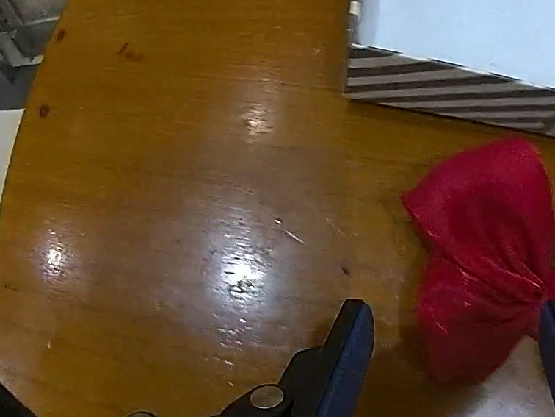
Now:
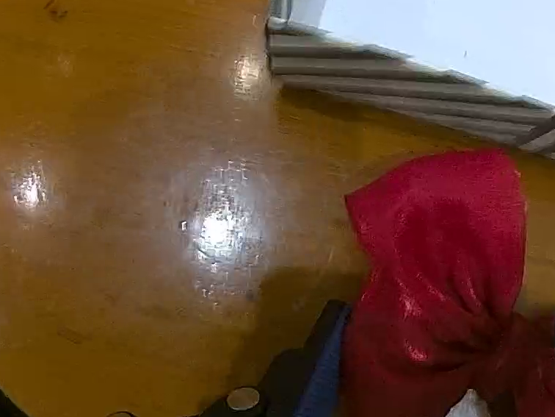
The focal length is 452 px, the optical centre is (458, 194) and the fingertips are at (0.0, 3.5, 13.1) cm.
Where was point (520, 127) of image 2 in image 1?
[546, 113]
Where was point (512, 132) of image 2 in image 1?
[539, 119]
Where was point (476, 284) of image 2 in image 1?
[518, 250]
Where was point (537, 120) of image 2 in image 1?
out of view
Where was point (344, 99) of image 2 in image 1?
[401, 107]
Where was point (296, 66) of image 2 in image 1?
[369, 83]
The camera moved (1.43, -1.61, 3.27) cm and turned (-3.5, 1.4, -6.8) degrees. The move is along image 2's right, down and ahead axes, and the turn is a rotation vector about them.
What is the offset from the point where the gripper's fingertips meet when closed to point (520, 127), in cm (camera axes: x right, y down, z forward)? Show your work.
Match in image 1: (546, 113)
Lens distortion: small
Corrected for the turn = (546, 113) rotated by (3.5, -1.4, 6.8) degrees = (546, 95)
Parallax in y = 95 − 127 = -32 px
Pixels from centre = 95 − 194 = -99 px
Depth = (focal length × move down − pixels from centre × move ahead) ÷ parallax = (452 × (-1.61) − (-99) × 3.27) ÷ (-32) = (-727.72 − (-323.73)) ÷ (-32) = -403.99 ÷ (-32) = 12.6 cm
Right of the camera = (x − centre x) × depth ÷ focal length = (520 − 458) × 12.6 ÷ 452 = 1.7 cm
Down from the camera = (y − centre y) × depth ÷ focal length = (127 − 194) × 12.6 ÷ 452 = -1.9 cm
From the fingertips = (right, down, depth) − fingertips = (1.7, -1.9, 12.6) − (0.0, 3.5, 13.1) = (1.7, -5.4, -0.5) cm
Between the fingers? no
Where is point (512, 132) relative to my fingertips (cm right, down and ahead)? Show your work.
Match in image 1: (539, 119)
Lens distortion: small
Corrected for the turn = (539, 119) rotated by (3.5, -1.4, 6.8) degrees = (539, 100)
Parallax in y = 100 − 132 = -32 px
Pixels from centre = 100 − 194 = -94 px
Depth = (focal length × move down − pixels from centre × move ahead) ÷ parallax = (452 × (-1.61) − (-94) × 3.27) ÷ (-32) = (-727.72 − (-307.38)) ÷ (-32) = -420.34 ÷ (-32) = 13.1 cm
Right of the camera = (x − centre x) × depth ÷ focal length = (512 − 458) × 13.1 ÷ 452 = 1.6 cm
Down from the camera = (y − centre y) × depth ÷ focal length = (132 − 194) × 13.1 ÷ 452 = -1.8 cm
From the fingertips = (right, down, depth) − fingertips = (1.6, -1.8, 13.1) − (0.0, 3.5, 13.1) = (1.6, -5.3, 0.0) cm
Between the fingers? no
